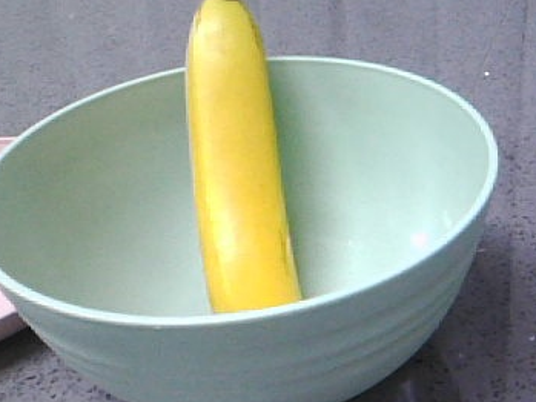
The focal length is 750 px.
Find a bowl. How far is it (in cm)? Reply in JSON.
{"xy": [83, 229], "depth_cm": 34.0}
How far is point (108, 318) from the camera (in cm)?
22.2
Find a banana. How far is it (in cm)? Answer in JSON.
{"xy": [248, 250], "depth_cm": 32.3}
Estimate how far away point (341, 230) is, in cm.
38.9
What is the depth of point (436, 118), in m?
0.34
